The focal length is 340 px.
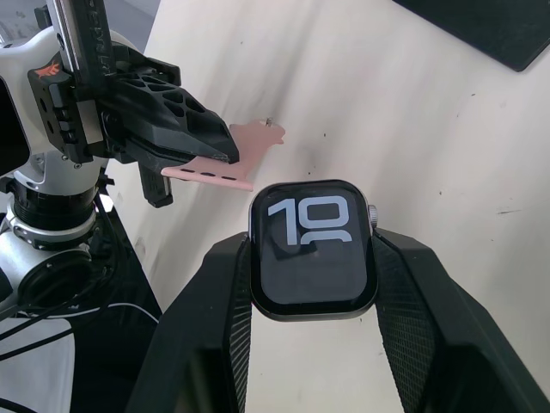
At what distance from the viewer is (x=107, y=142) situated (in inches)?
6.12

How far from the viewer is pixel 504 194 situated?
138mm

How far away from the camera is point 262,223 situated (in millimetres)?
97

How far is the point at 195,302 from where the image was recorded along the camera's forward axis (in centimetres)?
6.6

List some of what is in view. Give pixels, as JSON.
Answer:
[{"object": "pale pink strap", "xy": [253, 138]}]

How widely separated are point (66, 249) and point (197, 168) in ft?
0.789

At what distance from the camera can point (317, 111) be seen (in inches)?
9.44

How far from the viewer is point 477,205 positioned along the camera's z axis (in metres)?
0.145

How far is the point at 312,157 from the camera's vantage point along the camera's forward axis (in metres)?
0.232

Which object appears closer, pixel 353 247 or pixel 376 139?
pixel 353 247

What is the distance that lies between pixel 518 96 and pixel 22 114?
22.1 cm

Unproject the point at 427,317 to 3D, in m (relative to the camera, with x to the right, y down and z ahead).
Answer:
(0.027, 0.021, 0.061)

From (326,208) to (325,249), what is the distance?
0.47 inches

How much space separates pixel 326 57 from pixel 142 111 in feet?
0.529

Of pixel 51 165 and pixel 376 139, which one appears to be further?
pixel 51 165

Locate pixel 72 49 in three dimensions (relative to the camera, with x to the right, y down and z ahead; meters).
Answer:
(-0.081, -0.062, 0.137)

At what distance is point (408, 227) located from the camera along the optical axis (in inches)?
6.56

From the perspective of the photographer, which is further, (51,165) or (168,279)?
(168,279)
